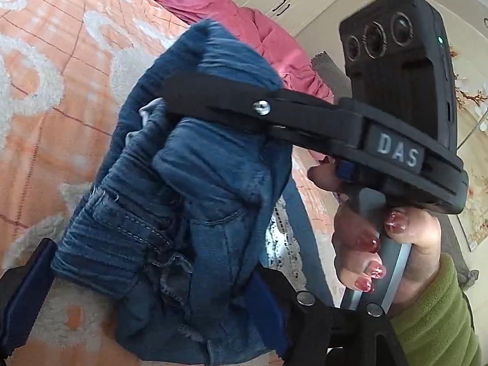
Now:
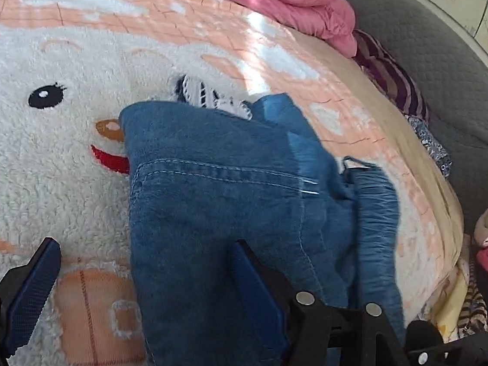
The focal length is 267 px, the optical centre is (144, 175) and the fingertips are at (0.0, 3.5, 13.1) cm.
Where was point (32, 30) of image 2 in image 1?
[153, 56]
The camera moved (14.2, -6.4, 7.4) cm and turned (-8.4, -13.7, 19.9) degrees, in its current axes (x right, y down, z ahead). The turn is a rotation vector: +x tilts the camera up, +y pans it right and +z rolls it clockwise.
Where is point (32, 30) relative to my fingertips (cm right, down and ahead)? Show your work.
Same point in image 1: (153, 56)
Lens distortion: too large to triangulate
Depth ≈ 23.1 cm
Right of the camera ≈ -11.7 cm
Down from the camera ≈ -15.1 cm
Offset = (right, down, depth) - fingertips = (-11.7, -15.1, 23.1) - (0.0, 3.5, 13.1) = (-11.7, -18.6, 10.0) cm
Is that point where the fingertips would close? no
